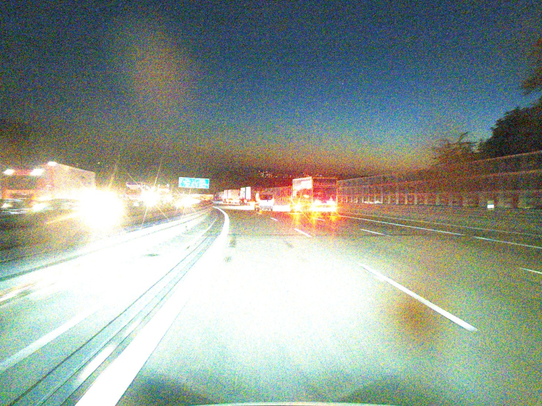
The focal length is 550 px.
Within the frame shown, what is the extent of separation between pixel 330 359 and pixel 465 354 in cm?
140

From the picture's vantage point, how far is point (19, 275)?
6326 millimetres

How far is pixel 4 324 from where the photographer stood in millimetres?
6206

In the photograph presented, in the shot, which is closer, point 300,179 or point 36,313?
point 36,313

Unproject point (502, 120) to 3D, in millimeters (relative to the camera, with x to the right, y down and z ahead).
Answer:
(25665, -8782, 60589)

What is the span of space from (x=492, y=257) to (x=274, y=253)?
6.47 meters

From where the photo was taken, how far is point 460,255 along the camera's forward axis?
54.0 feet

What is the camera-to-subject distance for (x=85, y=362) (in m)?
5.30

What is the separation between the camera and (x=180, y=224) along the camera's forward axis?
788 inches

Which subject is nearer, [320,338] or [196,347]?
[196,347]

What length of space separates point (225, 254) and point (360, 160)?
125 ft

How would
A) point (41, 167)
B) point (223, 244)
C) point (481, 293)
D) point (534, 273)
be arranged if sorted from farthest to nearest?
point (41, 167)
point (223, 244)
point (534, 273)
point (481, 293)

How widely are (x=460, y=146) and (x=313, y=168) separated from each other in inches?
566

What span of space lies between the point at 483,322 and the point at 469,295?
84.2 inches

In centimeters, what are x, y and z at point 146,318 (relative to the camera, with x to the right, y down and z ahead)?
(-169, 150, 747)

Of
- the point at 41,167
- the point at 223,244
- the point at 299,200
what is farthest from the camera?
the point at 299,200

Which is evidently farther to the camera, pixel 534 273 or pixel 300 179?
pixel 300 179

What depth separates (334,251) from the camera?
715 inches

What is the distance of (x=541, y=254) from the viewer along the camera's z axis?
55.2 feet

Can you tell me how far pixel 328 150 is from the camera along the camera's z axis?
175ft

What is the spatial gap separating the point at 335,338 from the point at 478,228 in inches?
1123

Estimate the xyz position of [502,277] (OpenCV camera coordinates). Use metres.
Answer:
(4.88, 1.50, 11.50)

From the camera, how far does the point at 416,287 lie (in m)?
10.1
